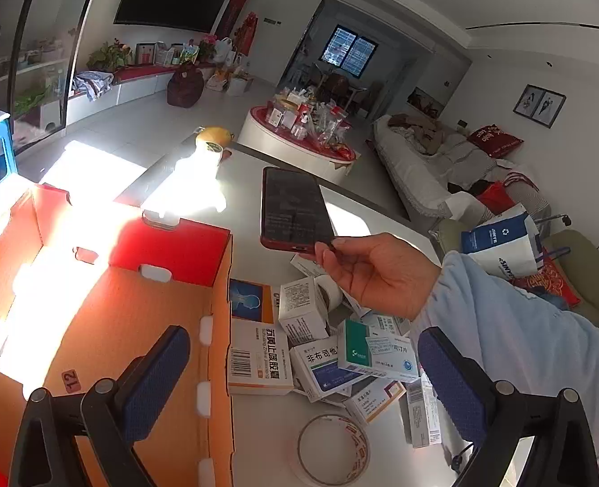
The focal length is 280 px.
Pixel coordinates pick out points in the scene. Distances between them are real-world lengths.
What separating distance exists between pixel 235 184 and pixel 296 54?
546.4 cm

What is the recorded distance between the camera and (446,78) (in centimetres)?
383.8

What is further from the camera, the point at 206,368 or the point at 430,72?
the point at 430,72

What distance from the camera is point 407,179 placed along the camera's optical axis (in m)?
2.145

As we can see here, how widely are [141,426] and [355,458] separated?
25.9 centimetres

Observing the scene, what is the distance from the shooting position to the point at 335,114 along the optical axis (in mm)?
1460

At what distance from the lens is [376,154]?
3.564 metres

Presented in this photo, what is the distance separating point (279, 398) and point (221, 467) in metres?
0.114

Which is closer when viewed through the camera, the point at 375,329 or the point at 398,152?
the point at 375,329

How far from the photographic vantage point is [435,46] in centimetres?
349.0

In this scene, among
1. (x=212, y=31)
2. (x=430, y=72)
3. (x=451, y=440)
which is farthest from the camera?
(x=430, y=72)

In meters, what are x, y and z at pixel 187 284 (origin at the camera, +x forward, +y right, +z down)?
(0.303, -0.132, 0.048)

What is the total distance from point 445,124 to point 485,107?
845 millimetres

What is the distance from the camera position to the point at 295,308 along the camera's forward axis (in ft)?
0.946

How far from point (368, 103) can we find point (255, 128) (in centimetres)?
508.5

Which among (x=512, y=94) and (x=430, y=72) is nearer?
(x=512, y=94)

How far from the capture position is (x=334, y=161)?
4.977 ft

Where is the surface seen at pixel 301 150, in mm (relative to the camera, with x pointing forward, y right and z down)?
(1439, 10, -503)

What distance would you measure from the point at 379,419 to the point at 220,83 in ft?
12.043

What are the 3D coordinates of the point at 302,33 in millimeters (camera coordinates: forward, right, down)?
(3976, 46, -3857)

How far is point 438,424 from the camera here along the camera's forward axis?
10.51 inches

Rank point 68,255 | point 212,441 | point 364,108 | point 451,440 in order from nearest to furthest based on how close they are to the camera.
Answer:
point 212,441
point 68,255
point 451,440
point 364,108

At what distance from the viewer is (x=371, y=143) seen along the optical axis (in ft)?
12.029
